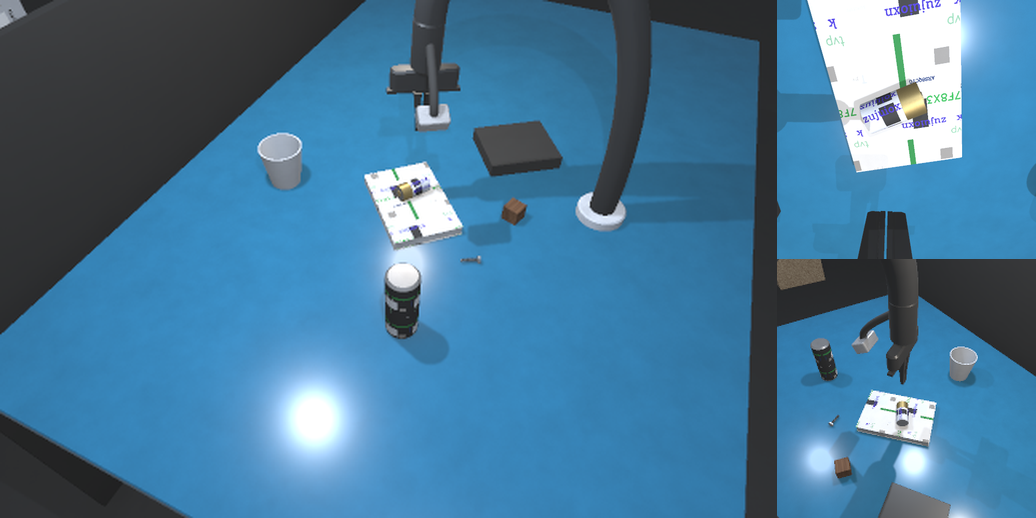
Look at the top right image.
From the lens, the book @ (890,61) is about 21.2 centimeters away.
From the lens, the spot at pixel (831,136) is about 26.4 centimeters away.
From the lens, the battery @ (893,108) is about 20.0 centimeters away.
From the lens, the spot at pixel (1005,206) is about 34.6 centimeters away.
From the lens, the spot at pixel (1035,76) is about 25.5 centimeters away.
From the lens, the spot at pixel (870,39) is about 20.1 centimeters away.
